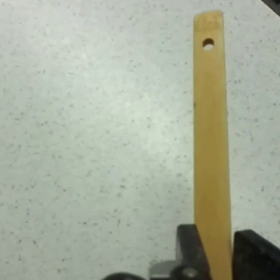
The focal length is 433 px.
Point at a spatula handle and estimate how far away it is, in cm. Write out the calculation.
Pixel: (211, 121)
Edge pixels: (193, 160), (228, 158)
Span in the image = √((228 - 193)² + (160 - 158)²) = 35 px
Actual span ≈ 1.3 cm
Distance from the camera = focal length × actual span / span in the image = 433 × 1.3 / 35 = 16.1 cm
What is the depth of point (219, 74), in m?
0.176
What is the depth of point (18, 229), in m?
0.257
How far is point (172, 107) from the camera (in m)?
0.280
